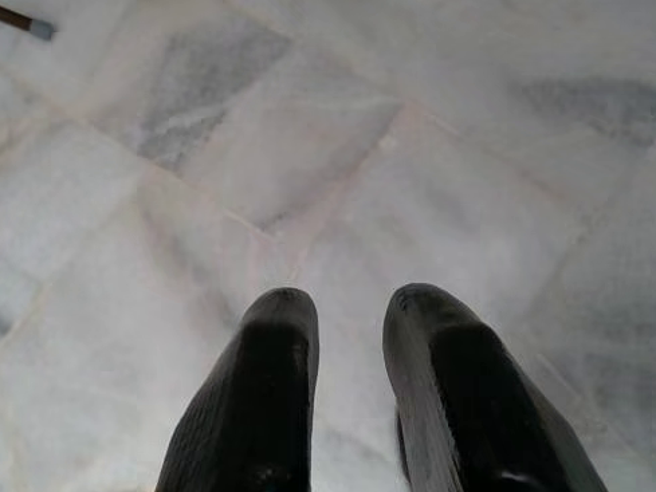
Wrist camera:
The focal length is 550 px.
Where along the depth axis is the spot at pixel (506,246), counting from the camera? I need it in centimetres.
approx. 63.6 centimetres

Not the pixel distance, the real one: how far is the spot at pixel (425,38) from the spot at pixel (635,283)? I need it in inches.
approx. 15.1 inches

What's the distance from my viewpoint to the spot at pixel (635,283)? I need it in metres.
approx. 0.608 metres

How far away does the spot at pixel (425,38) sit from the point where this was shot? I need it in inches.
approx. 27.8 inches

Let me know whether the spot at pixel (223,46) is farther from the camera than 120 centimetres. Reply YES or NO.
NO

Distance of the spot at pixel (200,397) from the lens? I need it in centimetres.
approx. 7.0 centimetres

